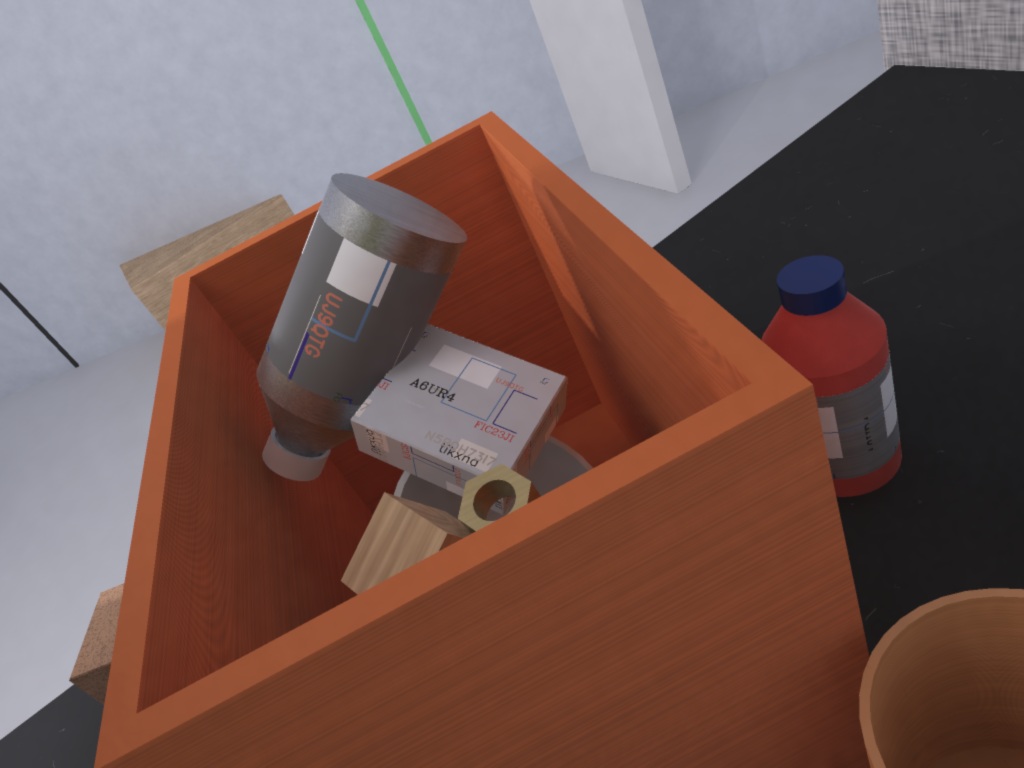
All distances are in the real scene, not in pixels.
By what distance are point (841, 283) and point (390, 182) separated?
239 millimetres

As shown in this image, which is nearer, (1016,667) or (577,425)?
(1016,667)

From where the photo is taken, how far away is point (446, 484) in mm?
333

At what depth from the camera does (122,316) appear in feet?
10.558

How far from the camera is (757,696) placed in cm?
26.1

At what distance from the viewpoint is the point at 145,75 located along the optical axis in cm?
266.5

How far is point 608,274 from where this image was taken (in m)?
0.304

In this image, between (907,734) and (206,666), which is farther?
(907,734)

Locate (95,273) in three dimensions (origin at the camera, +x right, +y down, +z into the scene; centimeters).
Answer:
(-165.3, -43.8, 309.2)

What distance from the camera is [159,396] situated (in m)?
0.330

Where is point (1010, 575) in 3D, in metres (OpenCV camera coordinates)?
(0.230, 0.089, 0.360)

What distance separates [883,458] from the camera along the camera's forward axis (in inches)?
16.13

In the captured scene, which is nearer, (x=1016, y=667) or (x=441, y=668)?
(x=441, y=668)

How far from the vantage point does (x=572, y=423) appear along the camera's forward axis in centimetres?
55.0

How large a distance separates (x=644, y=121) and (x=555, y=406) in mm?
2209

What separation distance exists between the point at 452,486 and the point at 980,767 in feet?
0.776

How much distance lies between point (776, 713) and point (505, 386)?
163 mm
